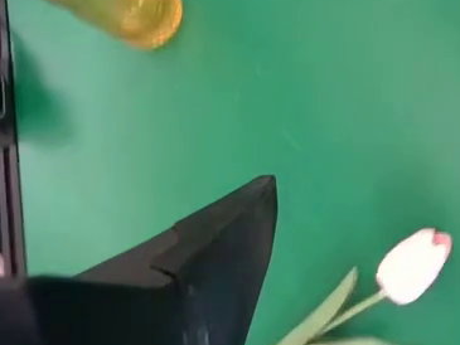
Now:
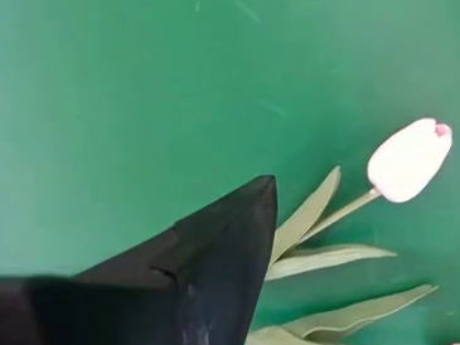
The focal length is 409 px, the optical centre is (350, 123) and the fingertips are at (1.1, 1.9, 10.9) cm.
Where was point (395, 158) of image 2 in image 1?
[401, 262]
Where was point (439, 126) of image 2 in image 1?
[438, 234]
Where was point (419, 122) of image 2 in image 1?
[420, 232]
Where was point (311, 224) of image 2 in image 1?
[330, 318]
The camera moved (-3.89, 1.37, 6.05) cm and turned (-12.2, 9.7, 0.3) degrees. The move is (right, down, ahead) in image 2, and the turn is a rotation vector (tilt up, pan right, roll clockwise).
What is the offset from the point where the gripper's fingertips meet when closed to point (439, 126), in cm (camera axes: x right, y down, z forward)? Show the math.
In image 1: (438, 234)
Lens distortion: small
With the camera's turn undone = (438, 234) rotated by (12.2, -9.7, -0.3) degrees = (366, 143)
Disparity in x = 366 - 439 = -73 px
Pixels from centre = 366 - 350 = 16 px
Depth = (focal length * move right - pixels from centre * move ahead) / disparity = (409 * (-3.89) - 16 * 6.05) / (-73) = (-1591.01 - 96.8) / (-73) = -1687.81 / (-73) = 23.1 cm
Right of the camera = (x - centre x) * depth / focal length = (439 - 350) * 23.1 / 409 = 5.0 cm
Down from the camera = (y - centre y) * depth / focal length = (126 - 123) * 23.1 / 409 = 0.2 cm
Offset = (right, down, depth) - fingertips = (5.0, 0.2, 23.1) - (1.1, 1.9, 10.9) = (3.9, -1.7, 12.2) cm
Between the fingers? no
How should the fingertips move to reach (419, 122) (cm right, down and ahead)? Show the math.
In image 1: (420, 232)
Lens distortion: small
With the camera's turn undone = (420, 232) rotated by (12.2, -9.7, -0.3) degrees = (349, 141)
Disparity in x = 349 - 419 = -70 px
Pixels from centre = 349 - 350 = -1 px
Depth = (focal length * move right - pixels from centre * move ahead) / disparity = (409 * (-3.89) - (-1) * 6.05) / (-70) = (-1591.01 - (-6.05)) / (-70) = -1584.96 / (-70) = 22.6 cm
Right of the camera = (x - centre x) * depth / focal length = (419 - 350) * 22.6 / 409 = 3.8 cm
Down from the camera = (y - centre y) * depth / focal length = (122 - 123) * 22.6 / 409 = -0.1 cm
Offset = (right, down, depth) - fingertips = (3.8, -0.1, 22.6) - (1.1, 1.9, 10.9) = (2.7, -2.0, 11.7) cm
Between the fingers? no
